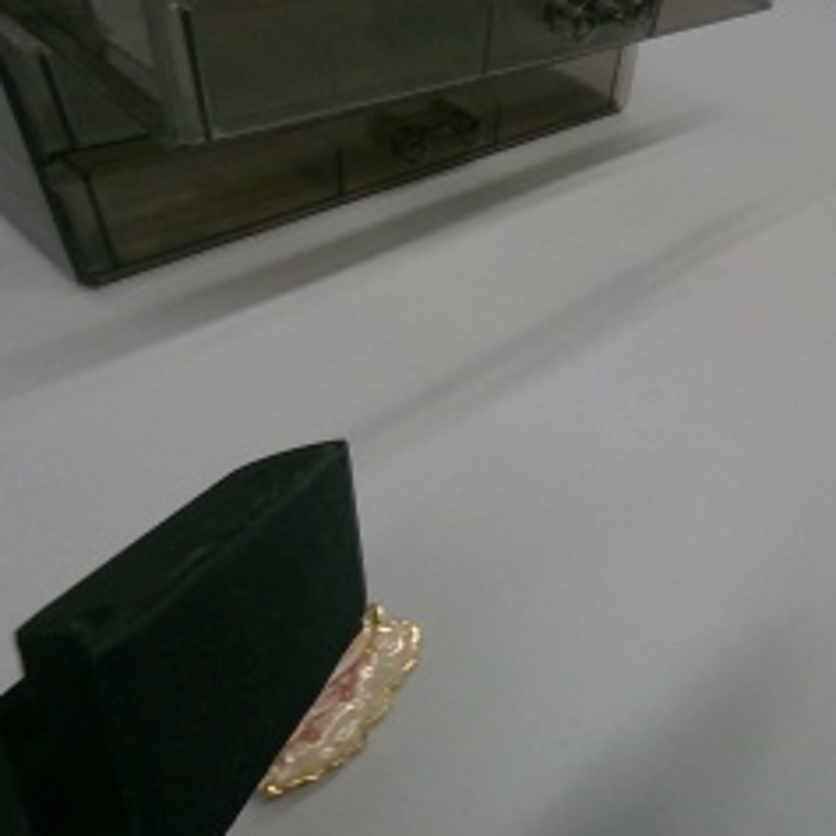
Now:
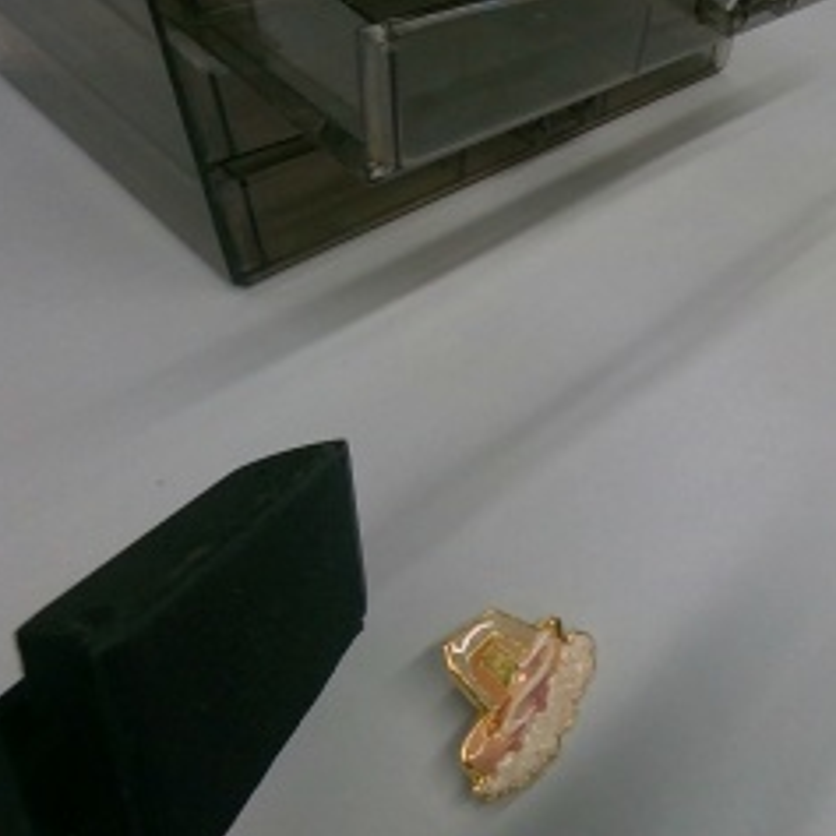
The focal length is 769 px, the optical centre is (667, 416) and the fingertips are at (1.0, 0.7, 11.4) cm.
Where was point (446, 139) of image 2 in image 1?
[268, 116]
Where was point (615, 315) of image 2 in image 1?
[487, 323]
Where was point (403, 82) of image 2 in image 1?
[205, 45]
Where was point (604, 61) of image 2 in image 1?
[447, 59]
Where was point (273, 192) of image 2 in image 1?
[123, 191]
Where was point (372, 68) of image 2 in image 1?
[170, 28]
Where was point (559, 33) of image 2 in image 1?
[392, 24]
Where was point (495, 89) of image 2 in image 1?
[318, 69]
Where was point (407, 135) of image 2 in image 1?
[215, 103]
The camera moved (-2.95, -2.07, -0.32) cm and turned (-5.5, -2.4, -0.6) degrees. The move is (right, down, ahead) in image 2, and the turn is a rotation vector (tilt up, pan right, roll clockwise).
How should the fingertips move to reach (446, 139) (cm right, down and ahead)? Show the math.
Same point in image 1: (268, 116)
Lens distortion: small
Without the rotation = (268, 116) rotated by (5.5, 2.4, 0.6) degrees = (295, 31)
Disparity in x = 295 - 446 = -151 px
Pixels from centre = 295 - 667 = -372 px
Depth = (focal length · move right - pixels from centre · move ahead) / disparity = (769 · (-2.95) - (-372) · (-0.32)) / (-151) = (-2268.55 - 119.04) / (-151) = -2387.59 / (-151) = 15.8 cm
Right of the camera = (x - centre x) · depth / focal length = (446 - 667) · 15.8 / 769 = -4.5 cm
Down from the camera = (y - centre y) · depth / focal length = (139 - 416) · 15.8 / 769 = -5.7 cm
From the fingertips = (right, down, depth) - fingertips = (-4.5, -5.7, 15.8) - (1.0, 0.7, 11.4) = (-5.5, -6.4, 4.4) cm
If I closed now, would that point be between the fingertips? no
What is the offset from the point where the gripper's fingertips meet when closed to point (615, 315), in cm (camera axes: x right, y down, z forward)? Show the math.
Same point in image 1: (487, 323)
Lens distortion: small
Without the rotation = (487, 323) rotated by (5.5, 2.4, 0.6) degrees = (519, 246)
Disparity in x = 519 - 615 = -96 px
Pixels from centre = 519 - 667 = -148 px
Depth = (focal length · move right - pixels from centre · move ahead) / disparity = (769 · (-2.95) - (-148) · (-0.32)) / (-96) = (-2268.55 - 47.36) / (-96) = -2315.91 / (-96) = 24.1 cm
Right of the camera = (x - centre x) · depth / focal length = (615 - 667) · 24.1 / 769 = -1.6 cm
Down from the camera = (y - centre y) · depth / focal length = (315 - 416) · 24.1 / 769 = -3.2 cm
From the fingertips = (right, down, depth) - fingertips = (-1.6, -3.2, 24.1) - (1.0, 0.7, 11.4) = (-2.6, -3.9, 12.7) cm
If I closed now, would that point be between the fingertips? no
